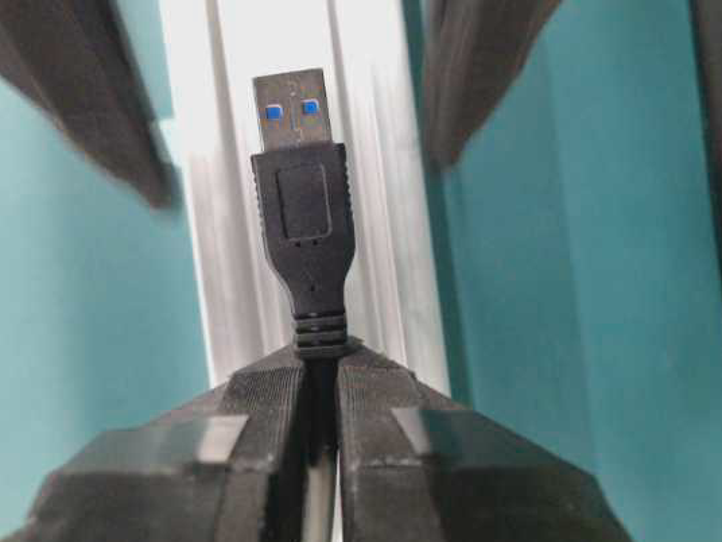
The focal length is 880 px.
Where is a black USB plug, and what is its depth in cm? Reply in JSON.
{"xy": [299, 167], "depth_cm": 14.2}
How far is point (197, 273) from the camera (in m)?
0.221
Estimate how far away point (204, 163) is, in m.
0.221
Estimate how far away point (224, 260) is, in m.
0.221
